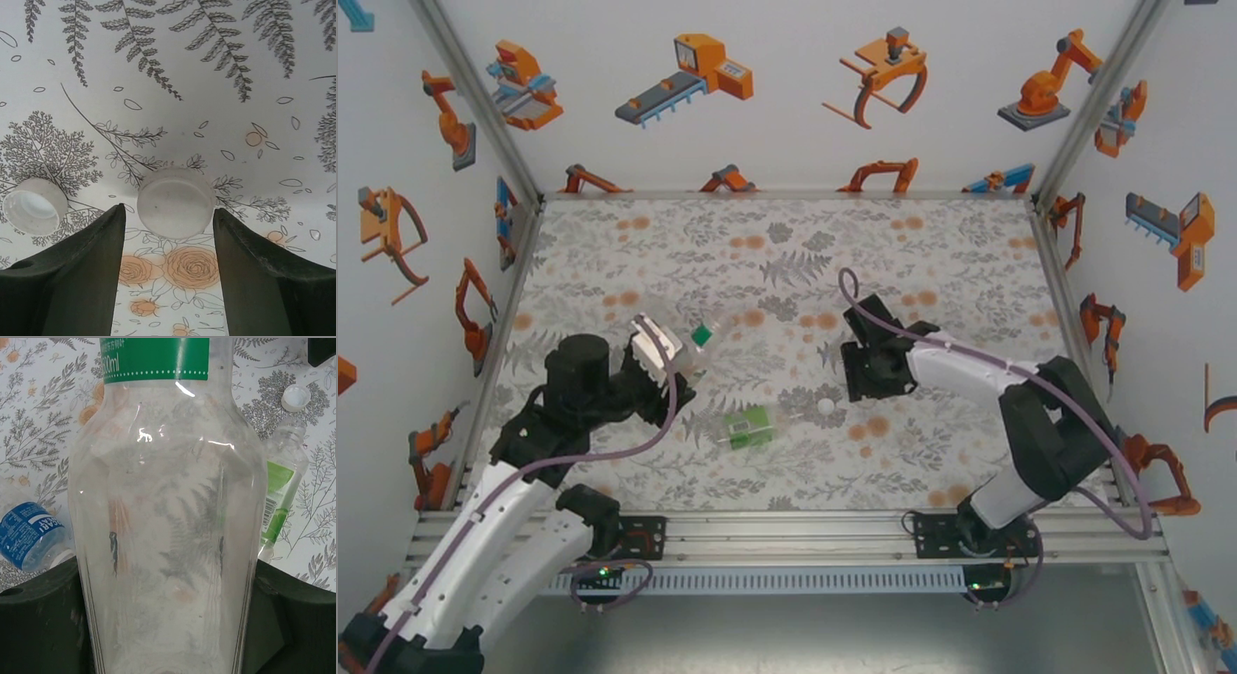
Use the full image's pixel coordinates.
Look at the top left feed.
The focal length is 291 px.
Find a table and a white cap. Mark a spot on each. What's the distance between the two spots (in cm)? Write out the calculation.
Table: at (244, 95), depth ~ 12.7 cm
White cap: at (175, 200), depth ~ 14.2 cm
Difference in the image plane ~ 5.6 cm
Depth difference = 14.2 - 12.7 = 1.5 cm
Total distance = sqrt(difference in the image plane**2 + depth difference**2) = sqrt(5.6**2 + 1.5**2) = 5.8 cm
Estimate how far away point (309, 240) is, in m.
0.164
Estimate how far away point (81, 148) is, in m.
0.147
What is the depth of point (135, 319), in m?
0.216
